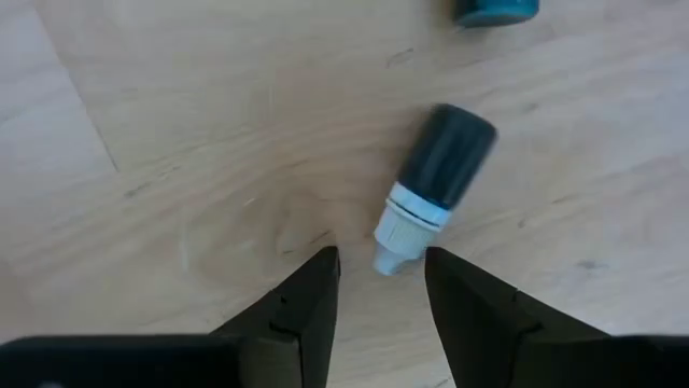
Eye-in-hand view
Give me the depth of the spot at x=134, y=198.
The spot at x=134, y=198 sits about 93 millimetres away.

Hey, which is nearer the camera, the spot at x=666, y=25 or the spot at x=610, y=253?
That's the spot at x=666, y=25.

How far do you reckon the spot at x=666, y=25 is from the spot at x=225, y=97?
That's roughly 122 millimetres.

For this image, determine the depth of the spot at x=475, y=166.
Approximately 95 millimetres.

Estimate the distance between the camera and the spot at x=584, y=112.
Approximately 101 millimetres.

